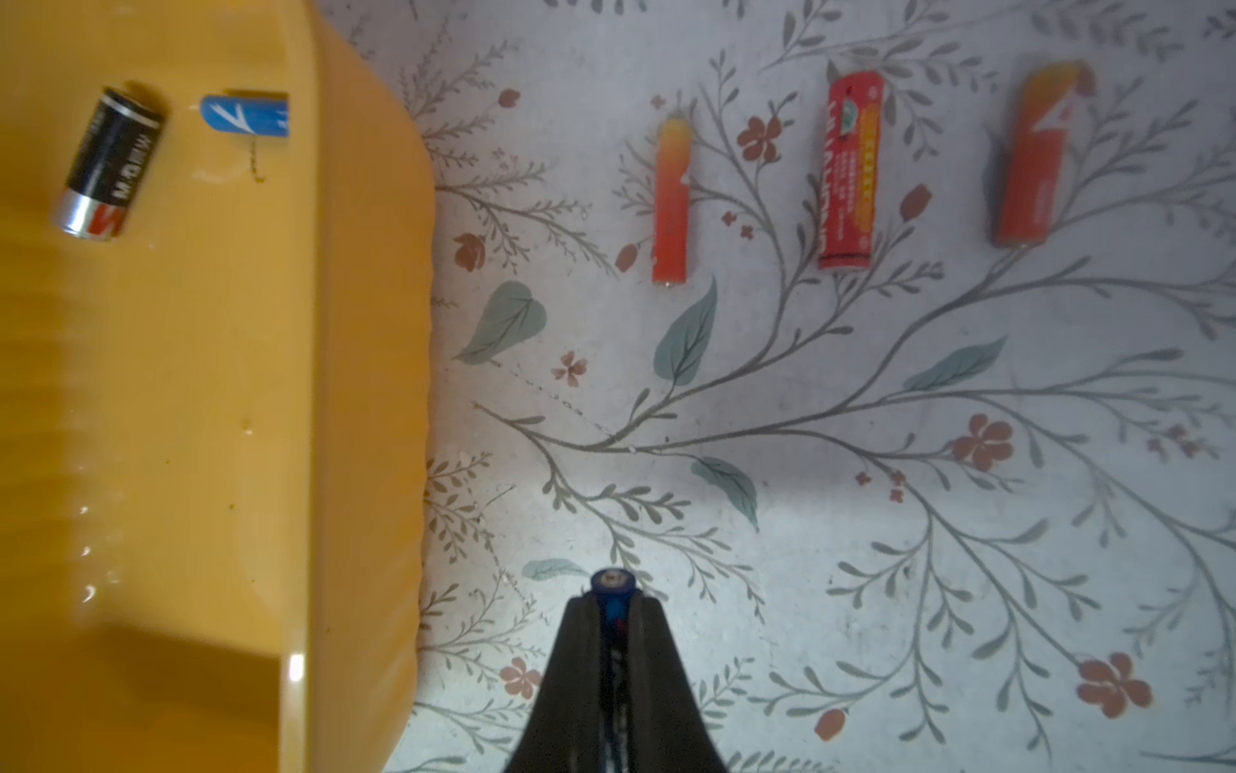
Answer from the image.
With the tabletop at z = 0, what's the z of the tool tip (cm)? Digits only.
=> 4.9
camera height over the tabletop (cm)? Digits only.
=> 14.0
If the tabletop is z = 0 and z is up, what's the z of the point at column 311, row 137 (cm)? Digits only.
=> 6.3
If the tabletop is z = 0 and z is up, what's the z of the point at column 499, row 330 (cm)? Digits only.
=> 0.0
